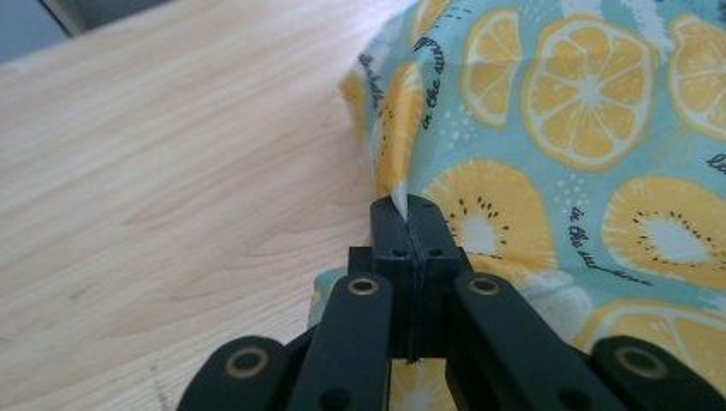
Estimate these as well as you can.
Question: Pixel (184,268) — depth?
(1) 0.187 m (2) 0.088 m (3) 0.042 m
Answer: 1

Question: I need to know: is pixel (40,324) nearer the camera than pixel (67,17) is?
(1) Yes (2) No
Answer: 1

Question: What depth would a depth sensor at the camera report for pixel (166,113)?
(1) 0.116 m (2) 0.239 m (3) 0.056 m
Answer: 2

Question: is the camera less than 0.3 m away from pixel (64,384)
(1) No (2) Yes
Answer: 2

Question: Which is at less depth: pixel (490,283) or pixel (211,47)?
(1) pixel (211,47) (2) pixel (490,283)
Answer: 2

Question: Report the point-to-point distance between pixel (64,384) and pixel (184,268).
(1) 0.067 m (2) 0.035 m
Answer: 1

